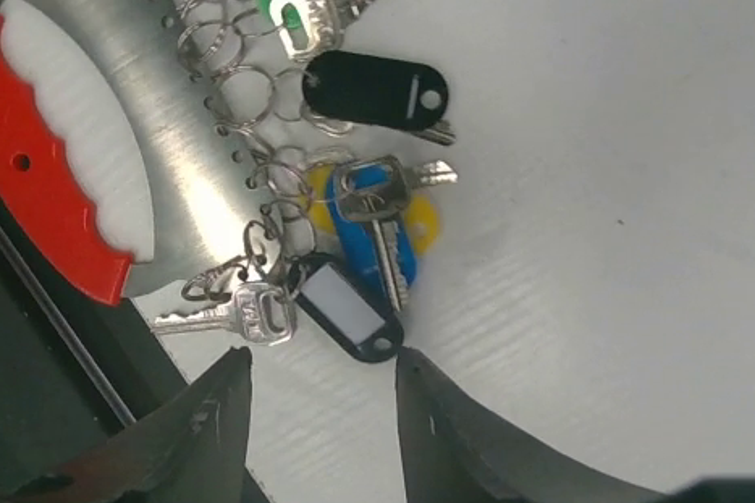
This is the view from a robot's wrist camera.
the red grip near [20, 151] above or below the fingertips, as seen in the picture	Above.
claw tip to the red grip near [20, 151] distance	147 millimetres.
